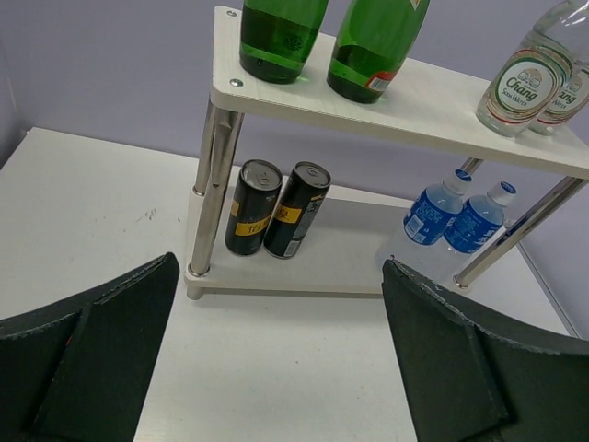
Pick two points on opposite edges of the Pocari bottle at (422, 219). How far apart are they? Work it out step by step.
Actual size ~ 5.7 cm
Edges: (409, 210), (441, 234)
Size in pixels = sqrt((441 - 409)**2 + (234 - 210)**2) = 40 px
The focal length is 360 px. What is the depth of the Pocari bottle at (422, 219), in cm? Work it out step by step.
Depth = focal length * actual size / size in pixels = 360 * 5.7 / 40 = 51.3 cm
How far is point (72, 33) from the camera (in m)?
0.567
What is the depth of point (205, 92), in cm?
66.1
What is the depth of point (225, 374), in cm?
48.7
